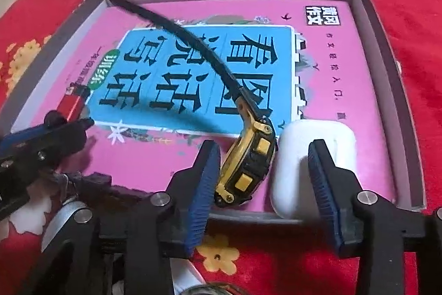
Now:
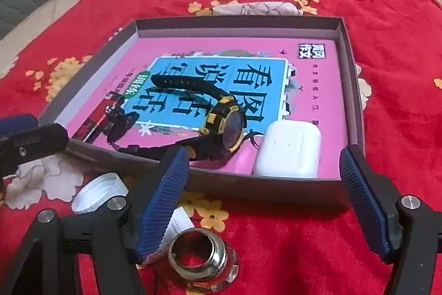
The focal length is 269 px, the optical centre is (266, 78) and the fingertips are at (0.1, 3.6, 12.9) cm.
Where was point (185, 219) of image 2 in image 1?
[189, 275]
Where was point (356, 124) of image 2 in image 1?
[399, 119]
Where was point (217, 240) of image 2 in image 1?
out of view
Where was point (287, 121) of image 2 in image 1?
[312, 120]
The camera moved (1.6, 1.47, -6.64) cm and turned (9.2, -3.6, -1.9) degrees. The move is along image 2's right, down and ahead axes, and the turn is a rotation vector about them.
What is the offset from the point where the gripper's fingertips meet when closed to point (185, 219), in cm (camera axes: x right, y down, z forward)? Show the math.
Match in image 1: (189, 275)
Lens distortion: too large to triangulate
Depth ~ 15.2 cm
Right of the camera ~ -5.3 cm
Down from the camera ~ 9.2 cm
From the fingertips = (right, down, depth) - fingertips = (-5.3, 9.2, 15.2) - (0.1, 3.6, 12.9) = (-5.4, 5.6, 2.3) cm
Would the fingertips close on that exact spot? no
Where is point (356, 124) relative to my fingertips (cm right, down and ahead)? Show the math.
Match in image 1: (399, 119)
Lens distortion: too large to triangulate
Depth ~ 19.7 cm
Right of the camera ~ 6.9 cm
Down from the camera ~ 3.6 cm
From the fingertips = (right, down, depth) - fingertips = (6.9, 3.6, 19.7) - (0.1, 3.6, 12.9) = (6.8, 0.0, 6.8) cm
Would the fingertips close on that exact spot? no
